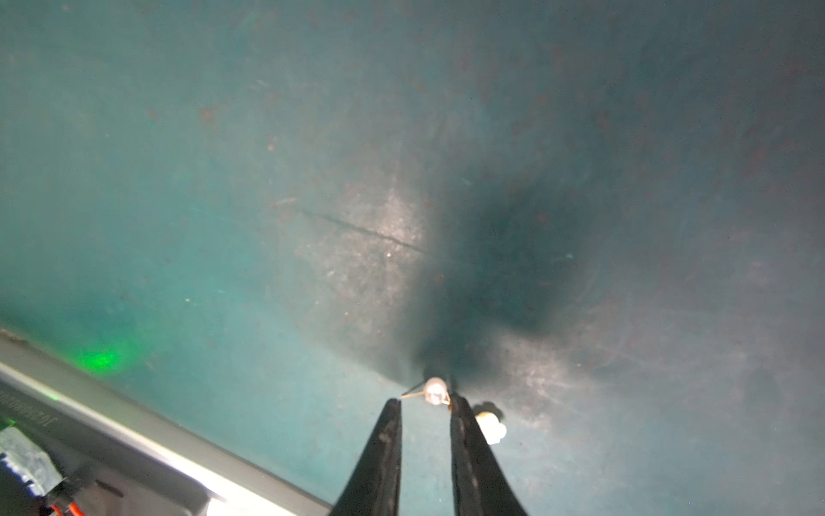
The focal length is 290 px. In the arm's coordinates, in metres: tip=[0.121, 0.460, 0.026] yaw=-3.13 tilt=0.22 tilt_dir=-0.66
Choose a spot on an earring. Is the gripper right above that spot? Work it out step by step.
Earring: pixel (435, 391)
Going straight down, the gripper lands at: (422, 400)
Error right in the image: about 0.004 m
Error up in the image: about 0.004 m
Image right, in the arm's axes = (cos(yaw), sin(yaw)) = (cos(-3.13), sin(-3.13)) = (-1.000, -0.012)
Image up, in the arm's axes = (-sin(yaw), cos(yaw)) = (0.012, -1.000)
Move = error right * image right + error up * image up = 0.004 * (-1.000, -0.012) + 0.004 * (0.012, -1.000) = (-0.004, -0.004) m
Goal = tip + move = (0.121, 0.460) + (-0.004, -0.004) = (0.117, 0.456) m
Length of the move = sqrt((-0.004)^2 + (-0.004)^2) = 0.006 m
Lined up (within 0.02 m)? 0.006 < 0.02, so yes
